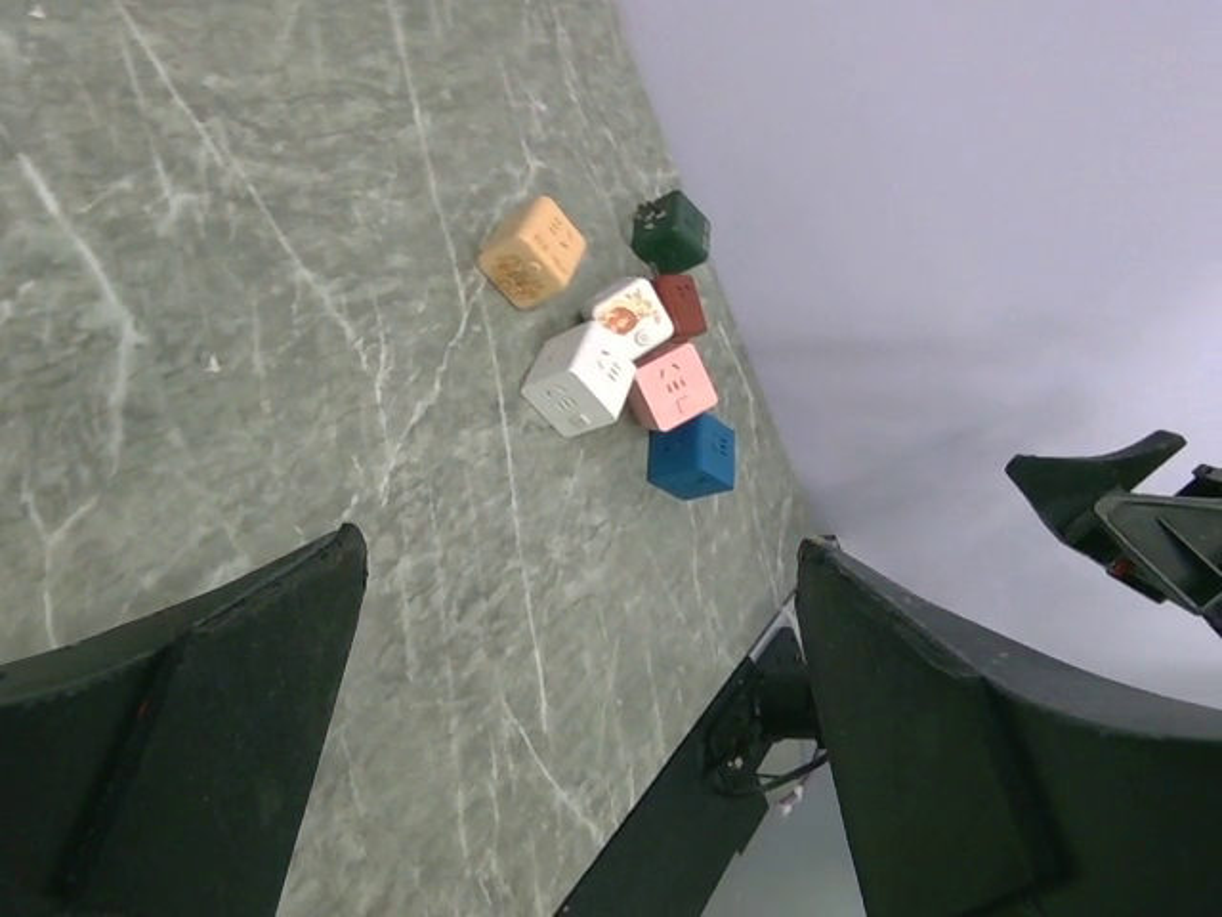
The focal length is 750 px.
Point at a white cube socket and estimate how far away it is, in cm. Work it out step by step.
Pixel: (579, 381)
Opposite edges: (555, 428), (608, 331)
Apparent size = √((608 - 555)² + (428 - 331)²) = 111 px
Physical size ≈ 8.8 cm
Distance = focal length · physical size / apparent size = 750 · 8.8 / 111 = 59.5 cm
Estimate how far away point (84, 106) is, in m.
0.389
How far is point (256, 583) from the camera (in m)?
0.114
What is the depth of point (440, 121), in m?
0.584
